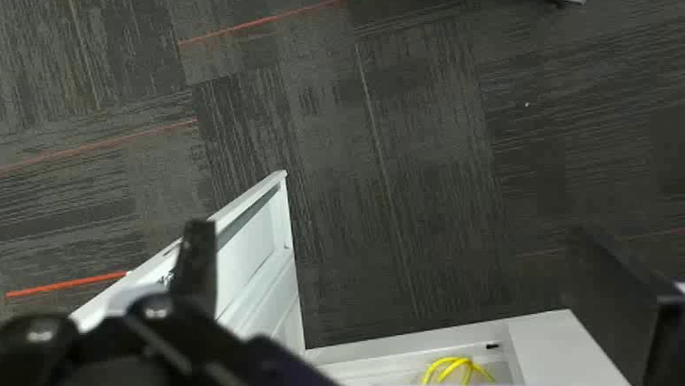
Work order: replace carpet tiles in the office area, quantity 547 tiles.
[request] Farther one, the open door at (257, 256) or the point at (106, 95)?
[reply] the point at (106, 95)
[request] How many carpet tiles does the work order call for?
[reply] 547 tiles
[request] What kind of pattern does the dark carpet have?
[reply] The carpet has a streaky pattern of thin lines, with a few orange stripes.
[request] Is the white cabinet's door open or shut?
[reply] The white cabinet's door is open.
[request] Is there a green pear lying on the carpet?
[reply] No, there isn't.
